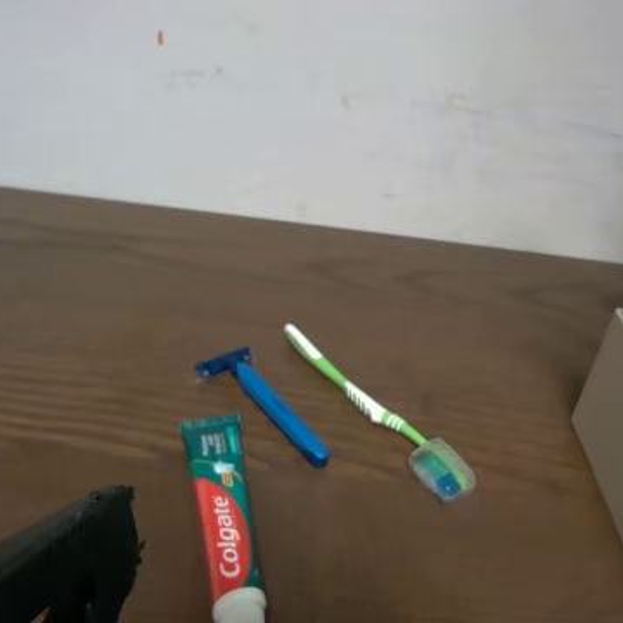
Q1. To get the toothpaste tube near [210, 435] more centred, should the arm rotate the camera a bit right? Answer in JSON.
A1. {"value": "no"}

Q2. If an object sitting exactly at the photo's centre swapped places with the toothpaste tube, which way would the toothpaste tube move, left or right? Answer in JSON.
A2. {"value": "right"}

